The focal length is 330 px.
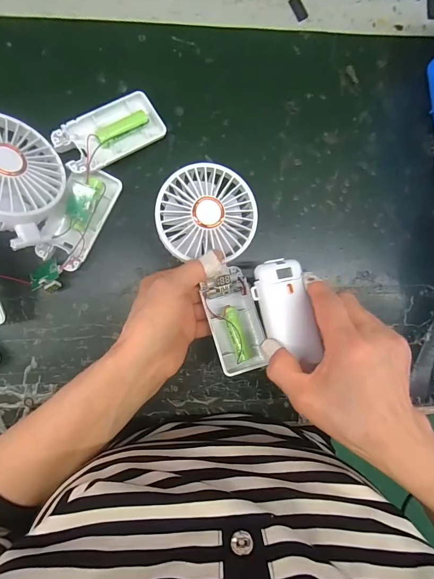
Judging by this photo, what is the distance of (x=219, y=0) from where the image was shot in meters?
0.327

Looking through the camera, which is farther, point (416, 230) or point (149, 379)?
point (416, 230)

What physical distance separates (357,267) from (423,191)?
110 mm

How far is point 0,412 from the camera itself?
11.89 inches

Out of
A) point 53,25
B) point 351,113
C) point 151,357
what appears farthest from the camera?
point 351,113

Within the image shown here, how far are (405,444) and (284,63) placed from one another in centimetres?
34.5

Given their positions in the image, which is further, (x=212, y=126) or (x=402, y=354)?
(x=212, y=126)

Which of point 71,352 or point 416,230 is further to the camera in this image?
point 416,230

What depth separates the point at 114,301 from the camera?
0.317 metres

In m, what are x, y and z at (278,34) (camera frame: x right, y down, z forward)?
(0.059, -0.248, 0.336)

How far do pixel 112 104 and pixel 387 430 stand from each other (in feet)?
1.090

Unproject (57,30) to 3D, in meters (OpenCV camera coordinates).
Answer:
(-0.144, -0.232, 0.302)

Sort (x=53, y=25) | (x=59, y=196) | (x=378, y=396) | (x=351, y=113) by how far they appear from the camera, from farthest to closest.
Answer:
(x=351, y=113)
(x=53, y=25)
(x=59, y=196)
(x=378, y=396)

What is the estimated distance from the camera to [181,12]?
322 millimetres

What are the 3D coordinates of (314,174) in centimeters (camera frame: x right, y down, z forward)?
(9.9, -11.5, 34.5)

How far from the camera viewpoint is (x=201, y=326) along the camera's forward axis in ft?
1.007

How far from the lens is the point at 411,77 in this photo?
14.35 inches

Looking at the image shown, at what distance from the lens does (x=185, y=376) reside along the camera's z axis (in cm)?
32.7

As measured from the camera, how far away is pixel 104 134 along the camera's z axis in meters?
0.291

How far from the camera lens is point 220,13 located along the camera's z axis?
0.327 metres

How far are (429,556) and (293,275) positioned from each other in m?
0.195

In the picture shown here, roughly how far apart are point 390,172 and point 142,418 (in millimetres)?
359

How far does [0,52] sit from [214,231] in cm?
24.8
